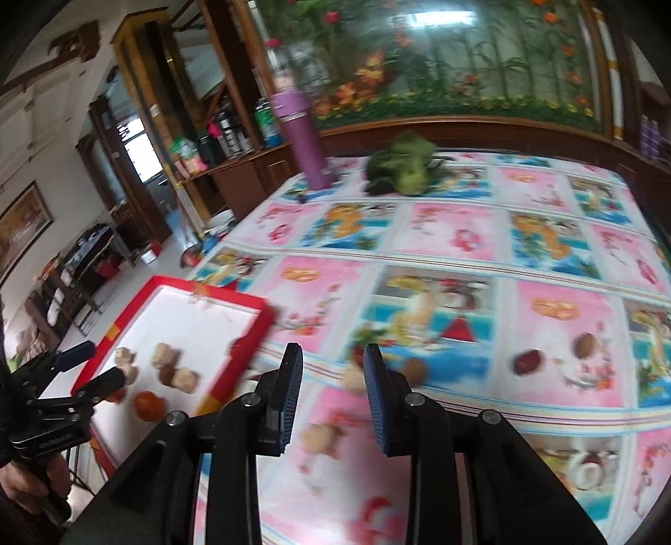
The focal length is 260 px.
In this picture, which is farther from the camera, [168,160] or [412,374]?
[168,160]

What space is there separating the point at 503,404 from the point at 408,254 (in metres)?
0.194

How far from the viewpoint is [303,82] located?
1.110 meters

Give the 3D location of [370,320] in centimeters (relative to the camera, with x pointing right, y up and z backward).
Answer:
(3.6, -3.4, -23.8)

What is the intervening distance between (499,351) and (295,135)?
48.5 centimetres

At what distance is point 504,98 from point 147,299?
1.464 metres

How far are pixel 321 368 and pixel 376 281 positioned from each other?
10.9 centimetres

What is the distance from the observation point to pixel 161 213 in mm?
3021

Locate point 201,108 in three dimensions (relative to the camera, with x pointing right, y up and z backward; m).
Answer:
(-1.113, 1.490, -1.611)

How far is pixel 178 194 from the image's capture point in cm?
178.2

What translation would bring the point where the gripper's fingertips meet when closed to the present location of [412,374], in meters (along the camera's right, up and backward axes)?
(0.055, -0.028, -0.040)

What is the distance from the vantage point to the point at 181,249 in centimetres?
258.9

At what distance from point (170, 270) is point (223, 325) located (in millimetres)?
2555

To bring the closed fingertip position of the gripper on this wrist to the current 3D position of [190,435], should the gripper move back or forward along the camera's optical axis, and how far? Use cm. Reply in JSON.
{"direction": "back", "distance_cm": 7.0}

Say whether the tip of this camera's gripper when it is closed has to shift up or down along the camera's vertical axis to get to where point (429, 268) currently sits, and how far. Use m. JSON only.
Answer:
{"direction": "up", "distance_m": 0.053}

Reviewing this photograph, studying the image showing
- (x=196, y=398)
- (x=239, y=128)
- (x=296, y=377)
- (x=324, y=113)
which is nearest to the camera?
(x=296, y=377)

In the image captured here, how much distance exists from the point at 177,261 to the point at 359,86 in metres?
2.353

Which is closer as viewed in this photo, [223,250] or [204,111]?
[223,250]

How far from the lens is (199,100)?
1.571 metres

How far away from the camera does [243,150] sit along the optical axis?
1529mm

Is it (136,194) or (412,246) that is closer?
(412,246)

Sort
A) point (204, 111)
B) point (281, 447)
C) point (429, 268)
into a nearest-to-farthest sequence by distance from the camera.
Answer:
point (281, 447)
point (429, 268)
point (204, 111)

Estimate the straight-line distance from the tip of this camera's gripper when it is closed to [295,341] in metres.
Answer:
0.122

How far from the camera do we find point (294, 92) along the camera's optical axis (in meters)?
0.384

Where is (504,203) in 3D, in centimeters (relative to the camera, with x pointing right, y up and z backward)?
(25.8, 12.1, -31.2)

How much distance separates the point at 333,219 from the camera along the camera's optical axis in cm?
39.9

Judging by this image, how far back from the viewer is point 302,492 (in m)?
0.136
